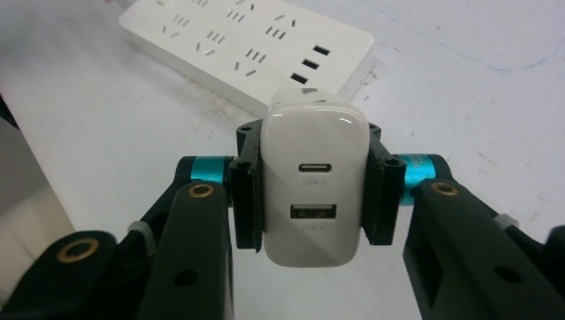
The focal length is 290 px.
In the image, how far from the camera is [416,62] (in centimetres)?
22.3

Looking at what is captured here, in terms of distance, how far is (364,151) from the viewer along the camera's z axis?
8.9cm

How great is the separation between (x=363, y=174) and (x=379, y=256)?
103mm

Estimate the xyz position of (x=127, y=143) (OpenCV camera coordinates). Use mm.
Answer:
(-129, -14, 241)

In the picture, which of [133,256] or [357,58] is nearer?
[133,256]

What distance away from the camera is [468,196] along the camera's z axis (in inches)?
2.83

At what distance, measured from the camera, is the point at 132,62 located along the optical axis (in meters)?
0.279

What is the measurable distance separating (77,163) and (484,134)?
0.311 metres

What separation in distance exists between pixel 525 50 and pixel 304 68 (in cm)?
16.5

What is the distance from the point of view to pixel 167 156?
228 mm

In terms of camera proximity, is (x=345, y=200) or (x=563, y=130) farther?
(x=563, y=130)

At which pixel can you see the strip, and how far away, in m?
(247, 46), 0.220 m

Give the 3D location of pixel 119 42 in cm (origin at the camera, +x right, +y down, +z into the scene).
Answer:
(-16.6, -12.0, 29.4)

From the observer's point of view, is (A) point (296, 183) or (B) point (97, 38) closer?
(A) point (296, 183)

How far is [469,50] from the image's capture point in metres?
0.219

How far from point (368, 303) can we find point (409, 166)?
4.42 inches

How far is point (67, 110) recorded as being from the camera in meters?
0.268

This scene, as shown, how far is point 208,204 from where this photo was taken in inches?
2.77
